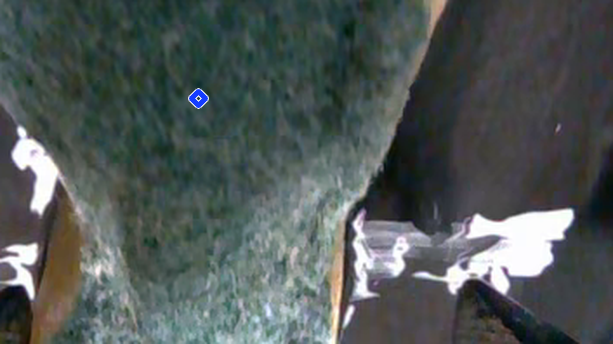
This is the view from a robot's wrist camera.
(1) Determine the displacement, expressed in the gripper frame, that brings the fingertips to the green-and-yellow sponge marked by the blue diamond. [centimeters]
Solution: 0.4 centimeters left, 4.8 centimeters up and 1.7 centimeters back
